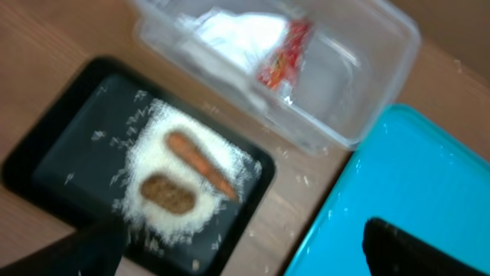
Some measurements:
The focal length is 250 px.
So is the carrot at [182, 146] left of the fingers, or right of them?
left
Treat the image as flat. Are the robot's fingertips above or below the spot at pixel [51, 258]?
above
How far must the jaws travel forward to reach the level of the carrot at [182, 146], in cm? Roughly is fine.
about 20 centimeters
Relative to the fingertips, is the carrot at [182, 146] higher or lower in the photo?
higher
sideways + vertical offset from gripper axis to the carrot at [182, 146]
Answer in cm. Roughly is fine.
left 8 centimeters and down 7 centimeters
